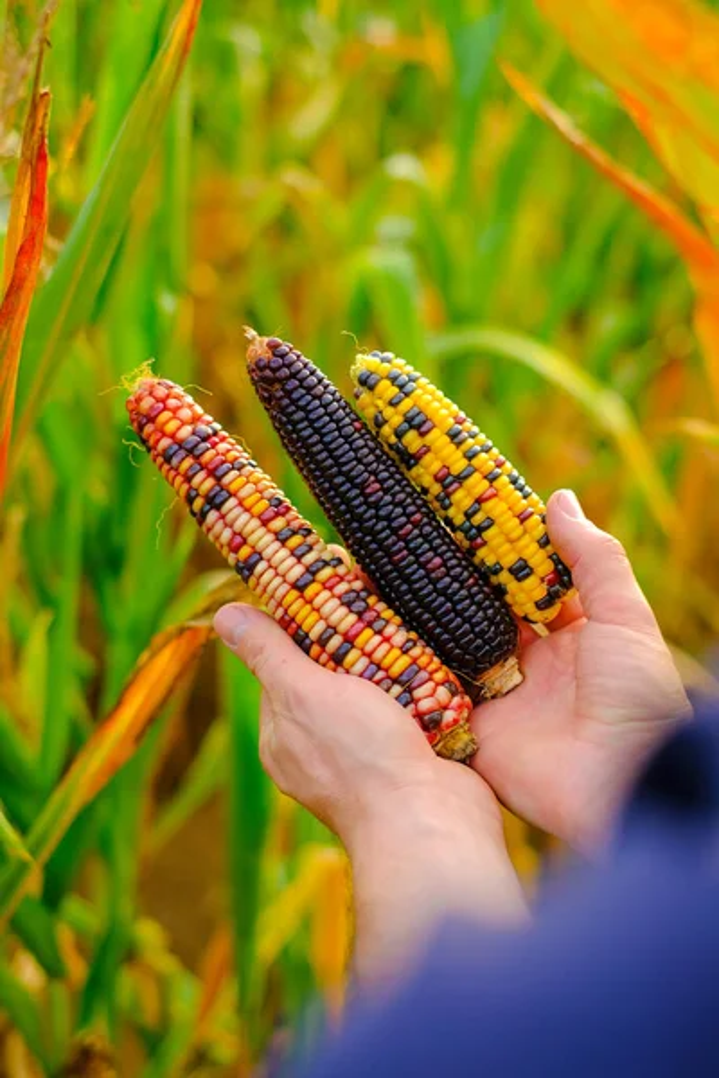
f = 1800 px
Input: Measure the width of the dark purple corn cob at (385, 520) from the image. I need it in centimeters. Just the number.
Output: 3.3
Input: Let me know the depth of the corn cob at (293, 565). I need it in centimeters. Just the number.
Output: 66.1
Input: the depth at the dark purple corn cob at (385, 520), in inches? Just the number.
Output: 26.7
